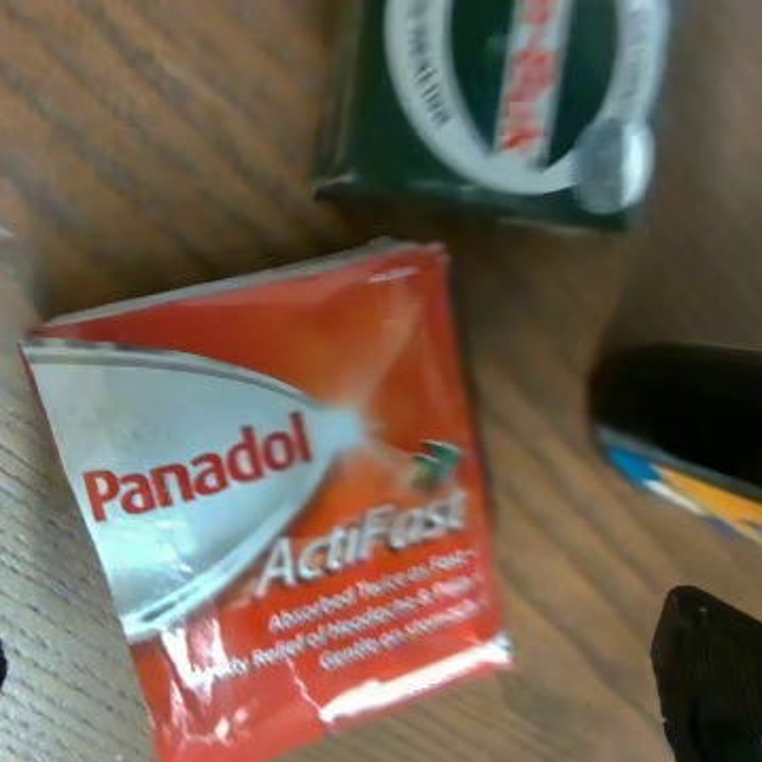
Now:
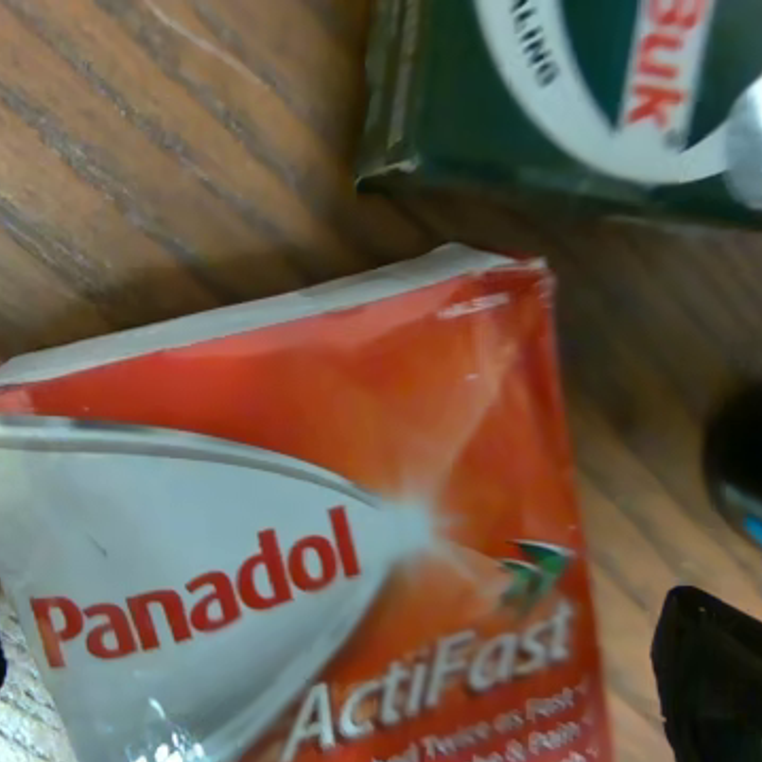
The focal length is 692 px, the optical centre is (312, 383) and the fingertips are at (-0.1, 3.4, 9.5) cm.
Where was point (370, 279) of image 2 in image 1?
[321, 259]
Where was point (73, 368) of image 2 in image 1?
[113, 312]
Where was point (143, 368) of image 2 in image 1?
[162, 311]
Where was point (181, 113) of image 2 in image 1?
[184, 141]
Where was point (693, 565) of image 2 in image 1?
[580, 496]
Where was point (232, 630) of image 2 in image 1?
[223, 496]
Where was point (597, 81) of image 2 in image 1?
[479, 122]
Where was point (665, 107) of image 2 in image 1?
[527, 140]
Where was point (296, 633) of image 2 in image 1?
[266, 500]
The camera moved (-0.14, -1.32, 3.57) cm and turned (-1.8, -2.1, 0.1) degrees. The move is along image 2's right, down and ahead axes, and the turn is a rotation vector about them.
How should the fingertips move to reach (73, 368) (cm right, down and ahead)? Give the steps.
In image 1: (113, 312)
Lens distortion: small
With the camera's turn undone = (113, 312) rotated by (1.8, 2.1, -0.1) degrees = (139, 291)
Disparity in y = 291 - 368 = -77 px
Pixels from centre = 291 - 383 = -92 px
Depth = (focal length · move down - pixels from centre · move ahead) / disparity = (692 · (-1.32) - (-92) · 3.57) / (-77) = (-913.44 - (-328.44)) / (-77) = -585 / (-77) = 7.6 cm
Right of the camera = (x - centre x) · depth / focal length = (73 - 312) · 7.6 / 692 = -2.6 cm
Down from the camera = (y - centre y) · depth / focal length = (368 - 383) · 7.6 / 692 = -0.2 cm
Offset = (right, down, depth) - fingertips = (-2.6, -0.2, 7.6) - (-0.1, 3.4, 9.5) = (-2.5, -3.6, -1.9) cm
If I closed now, would that point be between the fingertips? no
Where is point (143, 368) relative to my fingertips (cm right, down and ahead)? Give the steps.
In image 1: (162, 311)
Lens distortion: small
With the camera's turn undone = (162, 311) rotated by (1.8, 2.1, -0.1) degrees = (188, 290)
Disparity in y = 290 - 368 = -78 px
Pixels from centre = 290 - 383 = -93 px
Depth = (focal length · move down - pixels from centre · move ahead) / disparity = (692 · (-1.32) - (-93) · 3.57) / (-78) = (-913.44 - (-332.01)) / (-78) = -581.43 / (-78) = 7.5 cm
Right of the camera = (x - centre x) · depth / focal length = (143 - 312) · 7.5 / 692 = -1.8 cm
Down from the camera = (y - centre y) · depth / focal length = (368 - 383) · 7.5 / 692 = -0.2 cm
Offset = (right, down, depth) - fingertips = (-1.8, -0.2, 7.5) - (-0.1, 3.4, 9.5) = (-1.7, -3.6, -2.0) cm
If I closed now, would that point be between the fingertips? no
